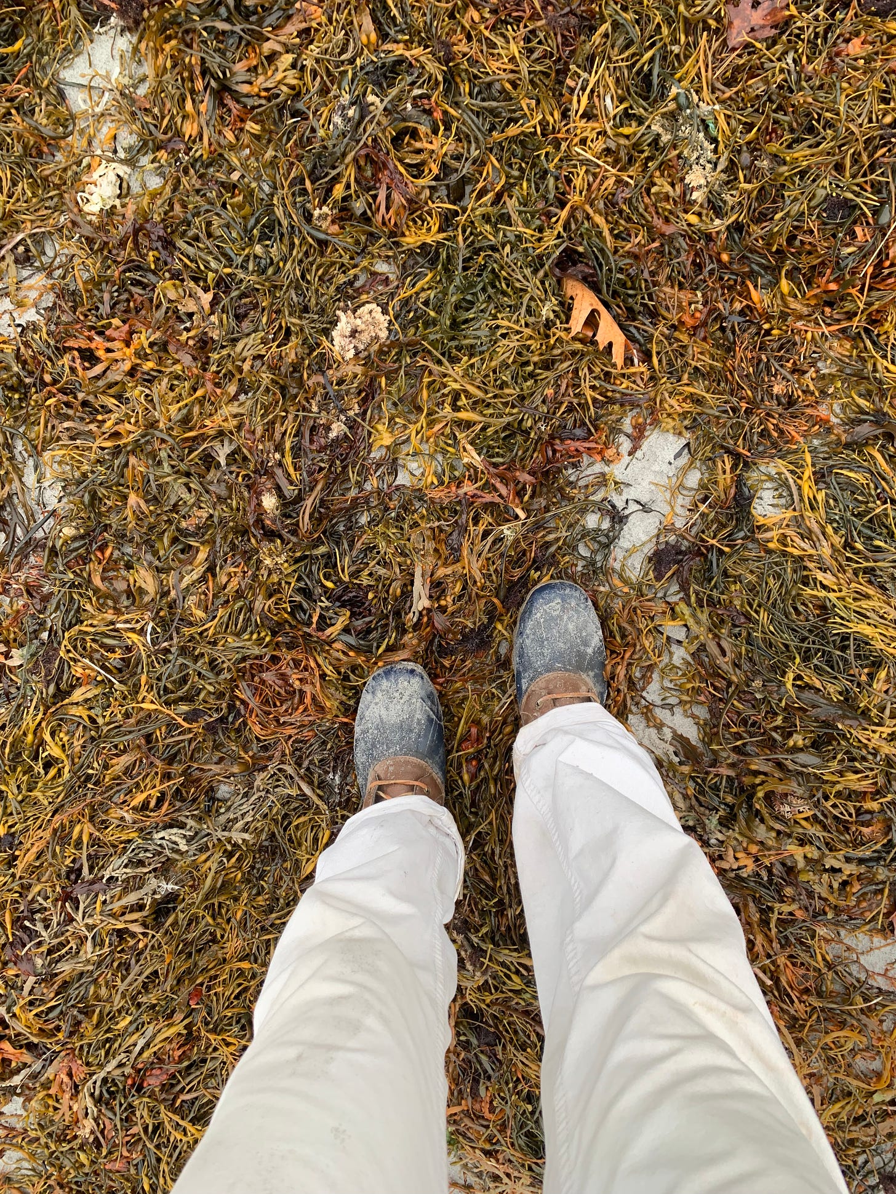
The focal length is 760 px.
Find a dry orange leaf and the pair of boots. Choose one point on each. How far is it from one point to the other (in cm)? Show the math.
Dry orange leaf: at (591, 323), depth ≈ 91.0 cm
Pair of boots: at (417, 707), depth ≈ 91.3 cm
Difference in the image plane ≈ 50.3 cm
Depth difference = 91.3 - 91.0 = 0.3 cm
Distance = sqrt(difference in the image plane^2 + depth difference^2) = sqrt(50.3^2 + 0.3^2) = 50.3 cm
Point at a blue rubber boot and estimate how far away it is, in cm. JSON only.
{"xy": [399, 736], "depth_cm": 89.1}
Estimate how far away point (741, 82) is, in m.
0.875
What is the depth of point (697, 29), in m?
0.867
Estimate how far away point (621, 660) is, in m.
0.952
